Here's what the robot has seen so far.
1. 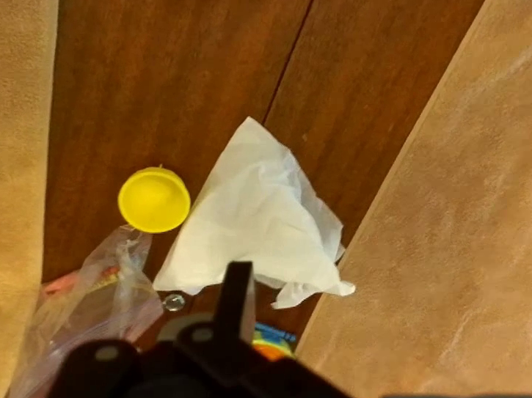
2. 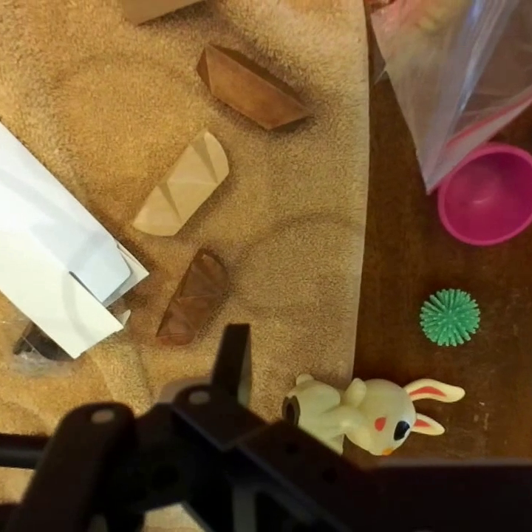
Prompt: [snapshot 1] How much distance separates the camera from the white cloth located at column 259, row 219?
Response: ~20.3 inches

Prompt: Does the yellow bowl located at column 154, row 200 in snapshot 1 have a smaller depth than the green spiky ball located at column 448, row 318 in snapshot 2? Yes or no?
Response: No

